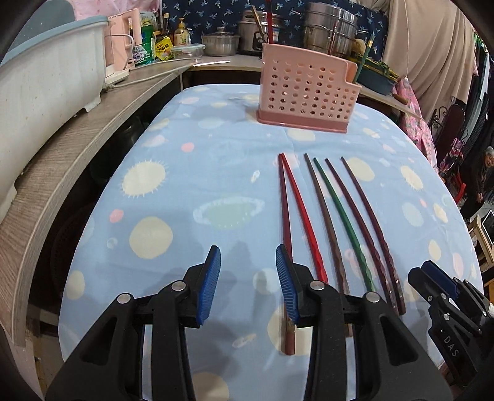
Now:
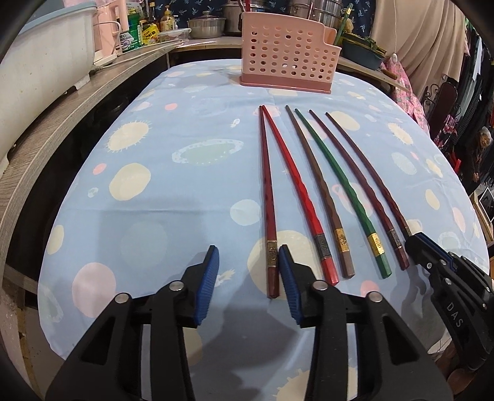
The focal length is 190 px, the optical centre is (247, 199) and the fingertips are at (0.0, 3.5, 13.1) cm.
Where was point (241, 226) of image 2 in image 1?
[262, 295]
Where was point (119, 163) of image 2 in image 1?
[137, 214]
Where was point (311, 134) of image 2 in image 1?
[329, 192]
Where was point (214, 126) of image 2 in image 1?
[234, 179]
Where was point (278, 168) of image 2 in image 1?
[297, 234]
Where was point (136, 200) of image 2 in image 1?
[160, 260]
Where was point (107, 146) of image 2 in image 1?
[122, 187]
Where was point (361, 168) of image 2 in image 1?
[371, 227]
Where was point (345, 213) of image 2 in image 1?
[353, 280]
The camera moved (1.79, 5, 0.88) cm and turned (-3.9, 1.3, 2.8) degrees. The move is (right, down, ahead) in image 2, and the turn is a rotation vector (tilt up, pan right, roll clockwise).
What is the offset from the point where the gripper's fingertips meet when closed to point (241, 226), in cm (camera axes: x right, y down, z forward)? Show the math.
In image 1: (262, 295)
Lens distortion: too large to triangulate
Estimated depth ≈ 14.2 cm
Right of the camera = (x - centre x) * depth / focal length = (241 - 247) * 14.2 / 190 = -0.4 cm
Down from the camera = (y - centre y) * depth / focal length = (226 - 199) * 14.2 / 190 = 2.0 cm
Offset = (right, down, depth) - fingertips = (-0.4, 2.0, 14.2) - (0.0, 3.5, 13.1) = (-0.4, -1.5, 1.1) cm
Between the fingers? maybe
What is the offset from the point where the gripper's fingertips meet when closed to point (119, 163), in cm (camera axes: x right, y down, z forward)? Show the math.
In image 1: (137, 214)
Lens distortion: too large to triangulate
Estimated depth ≈ 17.6 cm
Right of the camera ≈ -14.5 cm
Down from the camera ≈ -4.1 cm
Offset = (right, down, depth) - fingertips = (-14.5, -4.1, 17.6) - (0.0, 3.5, 13.1) = (-14.5, -7.6, 4.5) cm
Between the fingers? no
